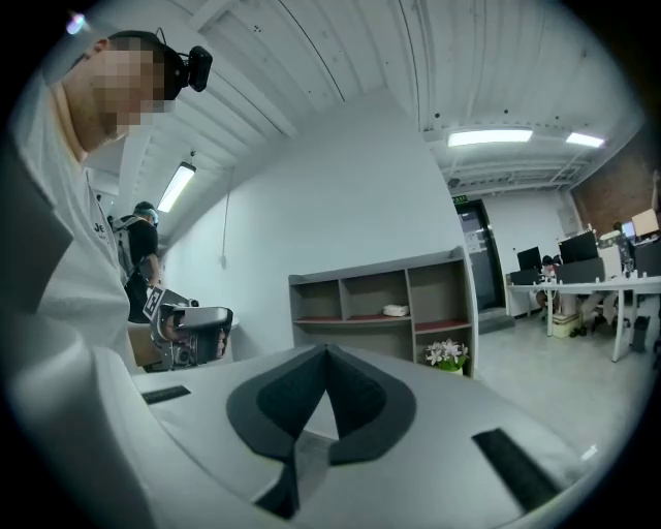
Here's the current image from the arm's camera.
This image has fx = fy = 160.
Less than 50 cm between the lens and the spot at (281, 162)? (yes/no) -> No.
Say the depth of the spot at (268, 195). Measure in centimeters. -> About 125.8 cm.
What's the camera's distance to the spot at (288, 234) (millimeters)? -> About 1097 mm.
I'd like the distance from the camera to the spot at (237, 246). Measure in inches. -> About 53.5 in.
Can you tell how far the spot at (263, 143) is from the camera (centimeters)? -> About 140.5 cm.
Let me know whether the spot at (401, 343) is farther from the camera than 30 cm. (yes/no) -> Yes.
